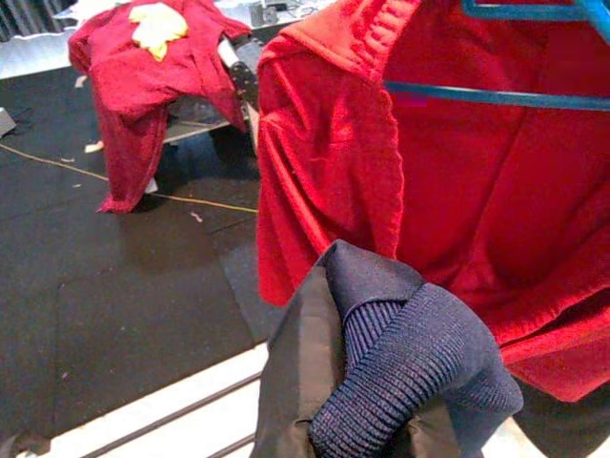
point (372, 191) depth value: 0.30m
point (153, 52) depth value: 1.10m
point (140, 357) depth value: 0.94m
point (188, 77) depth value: 1.08m
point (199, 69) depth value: 1.08m
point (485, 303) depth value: 0.38m
